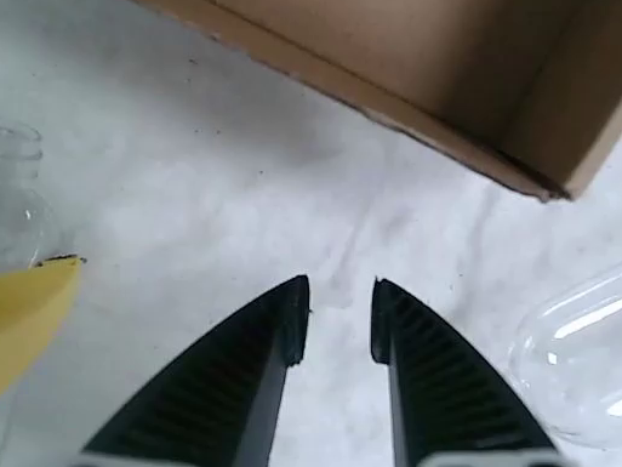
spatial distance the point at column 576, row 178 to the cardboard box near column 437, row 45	65 mm
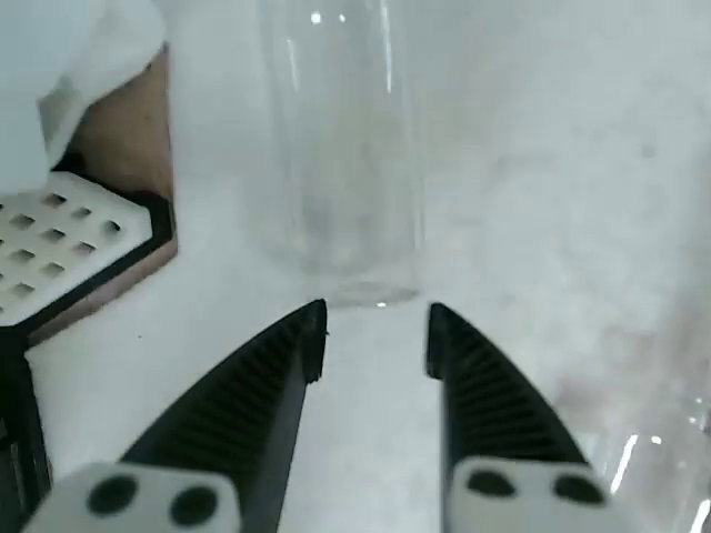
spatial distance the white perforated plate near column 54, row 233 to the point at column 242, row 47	84 mm
